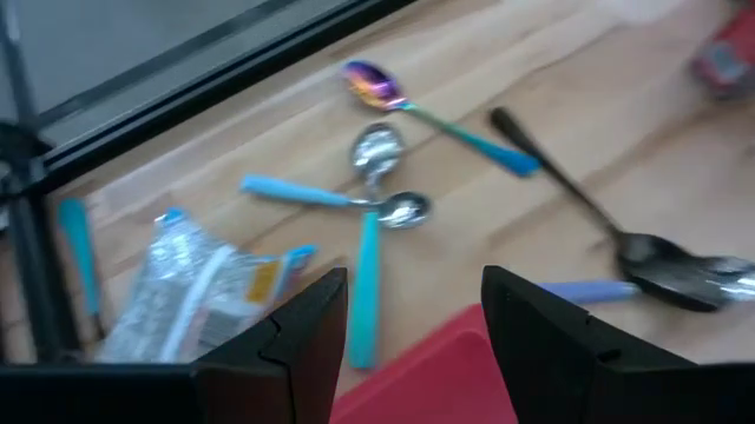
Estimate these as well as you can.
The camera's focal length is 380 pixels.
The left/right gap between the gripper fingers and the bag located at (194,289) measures 12.5 cm to the left.
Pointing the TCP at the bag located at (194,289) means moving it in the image down.
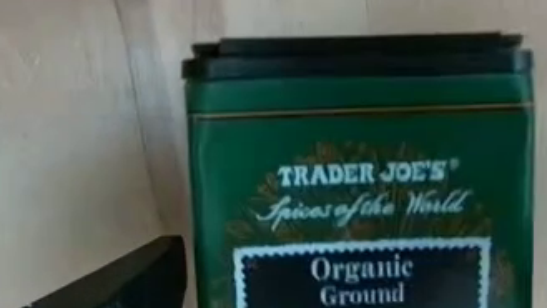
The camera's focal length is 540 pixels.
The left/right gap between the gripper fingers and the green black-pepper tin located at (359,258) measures 0.6 cm to the left.
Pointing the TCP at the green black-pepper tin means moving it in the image up.
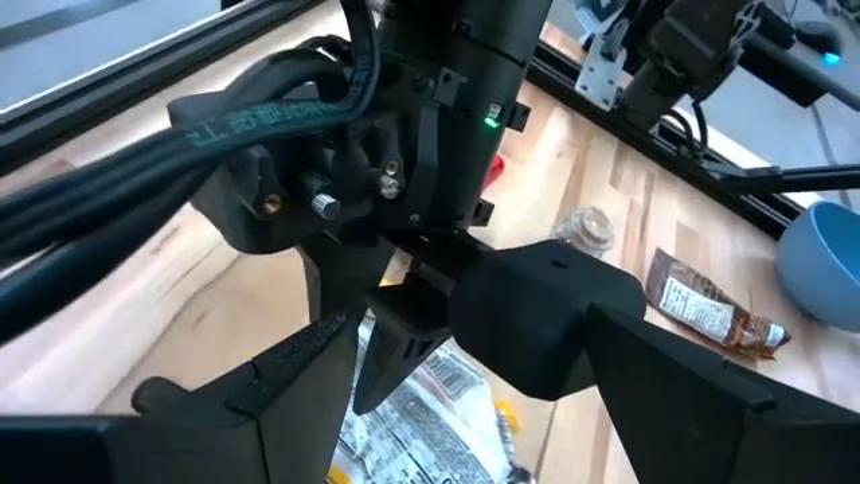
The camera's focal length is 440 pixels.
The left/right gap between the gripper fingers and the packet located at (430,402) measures 1.2 cm to the left.
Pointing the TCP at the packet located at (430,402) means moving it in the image down.
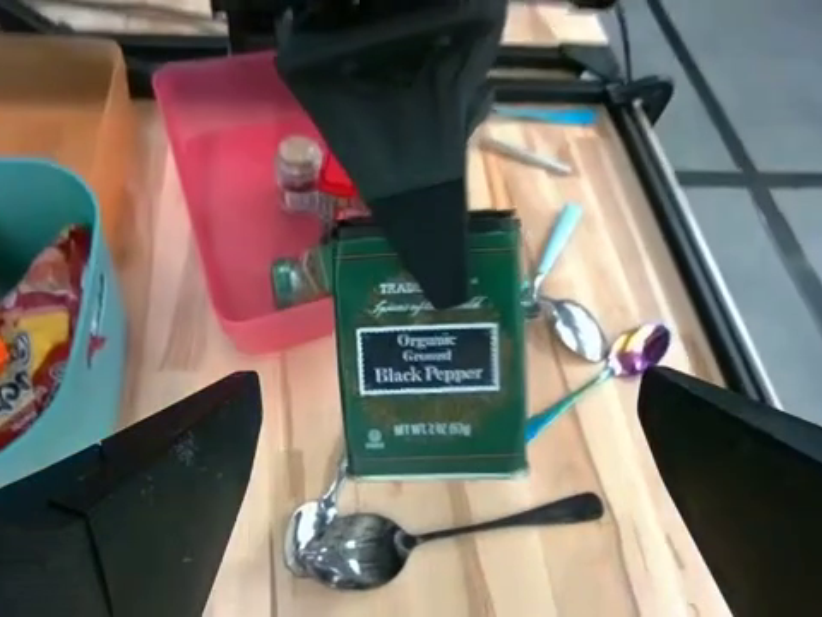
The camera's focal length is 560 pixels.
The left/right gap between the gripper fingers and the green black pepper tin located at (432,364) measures 0.5 cm to the left.
